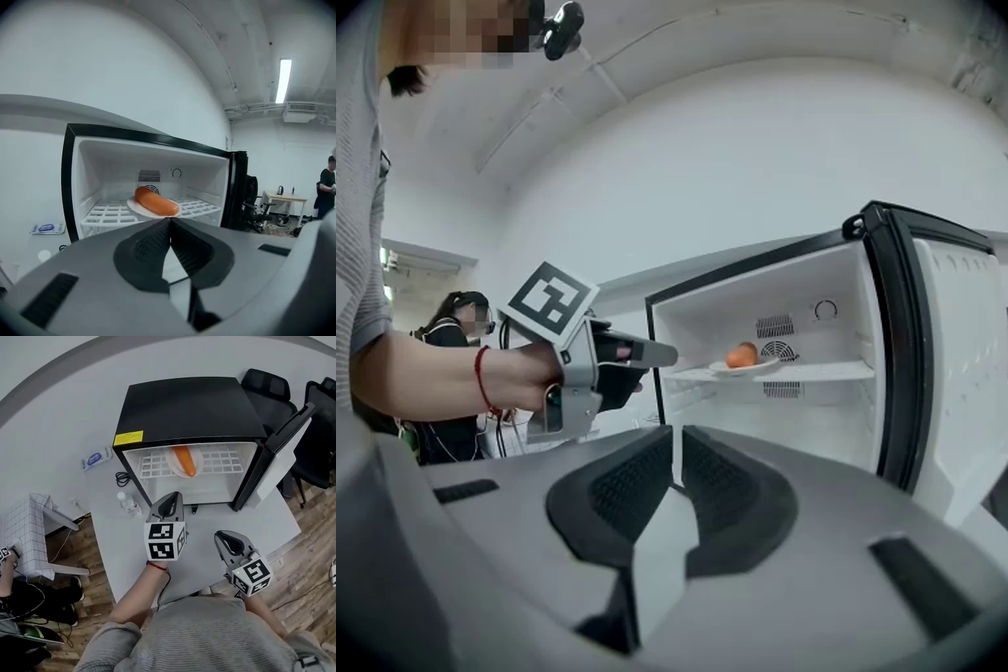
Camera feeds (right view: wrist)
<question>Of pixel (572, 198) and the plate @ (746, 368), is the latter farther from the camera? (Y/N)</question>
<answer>N.</answer>
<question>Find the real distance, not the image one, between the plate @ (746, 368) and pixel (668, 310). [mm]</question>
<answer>Roughly 214 mm.</answer>
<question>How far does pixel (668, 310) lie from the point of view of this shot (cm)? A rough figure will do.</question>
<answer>Roughly 43 cm.</answer>
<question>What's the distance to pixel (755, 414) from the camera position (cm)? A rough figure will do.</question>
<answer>Roughly 48 cm.</answer>
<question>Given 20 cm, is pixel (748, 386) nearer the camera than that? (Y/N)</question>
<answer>N.</answer>
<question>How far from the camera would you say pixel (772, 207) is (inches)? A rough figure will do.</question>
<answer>Roughly 28 in.</answer>
